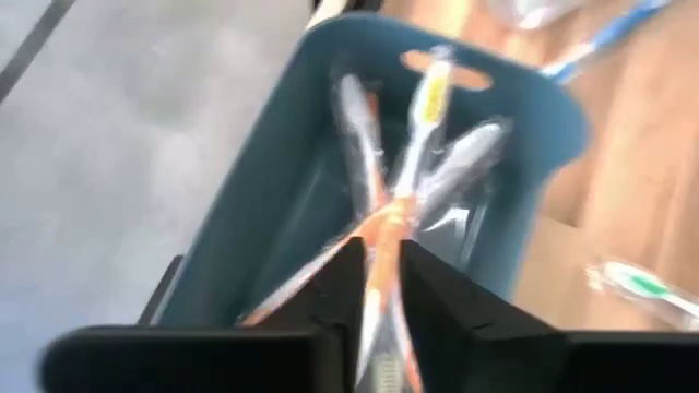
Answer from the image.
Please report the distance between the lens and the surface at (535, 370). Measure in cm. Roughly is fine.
4 cm

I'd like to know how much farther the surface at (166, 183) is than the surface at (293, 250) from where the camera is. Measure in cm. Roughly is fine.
90 cm

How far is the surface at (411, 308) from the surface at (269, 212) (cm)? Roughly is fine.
12 cm

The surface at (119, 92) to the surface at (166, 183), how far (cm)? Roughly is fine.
38 cm

